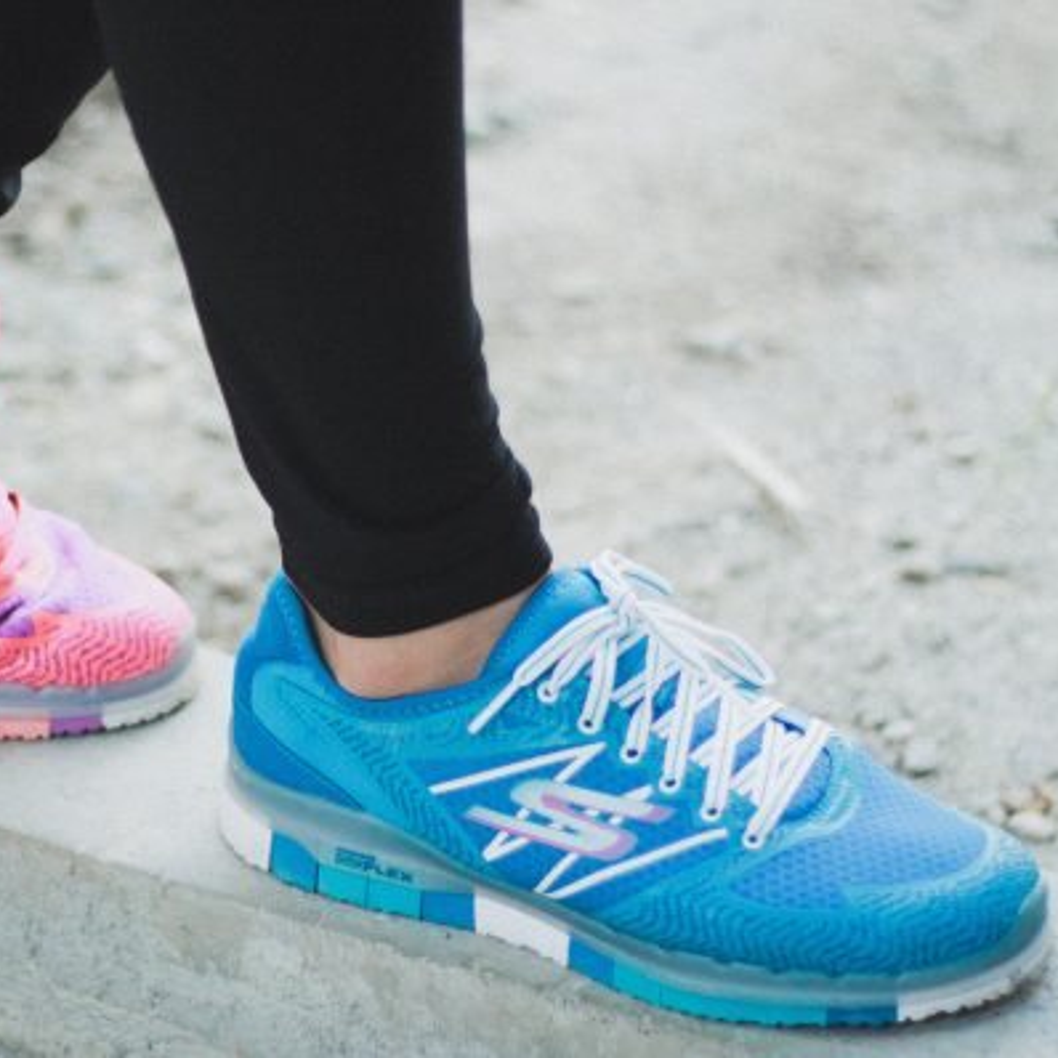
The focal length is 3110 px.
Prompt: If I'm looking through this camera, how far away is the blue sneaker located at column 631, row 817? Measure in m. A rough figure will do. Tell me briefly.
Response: The blue sneaker located at column 631, row 817 appears at a camera distance of 0.91 meters.

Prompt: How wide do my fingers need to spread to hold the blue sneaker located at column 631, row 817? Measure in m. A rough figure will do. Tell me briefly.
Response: The real width of the blue sneaker located at column 631, row 817 is roughly 0.11 meters.

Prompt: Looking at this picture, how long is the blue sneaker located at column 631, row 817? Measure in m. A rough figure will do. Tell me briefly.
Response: Taking its longest dimension, the blue sneaker located at column 631, row 817 measures about 0.25 meters.

